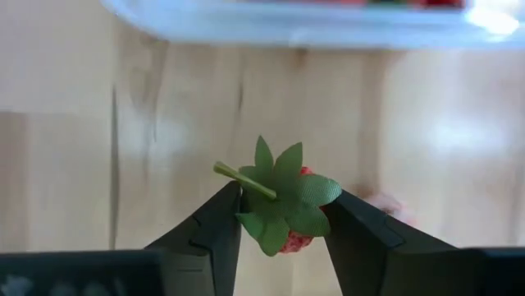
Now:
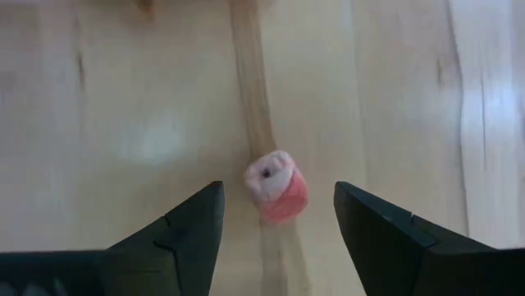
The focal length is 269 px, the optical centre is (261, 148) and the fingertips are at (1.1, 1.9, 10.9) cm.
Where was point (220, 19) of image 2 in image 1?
[356, 70]
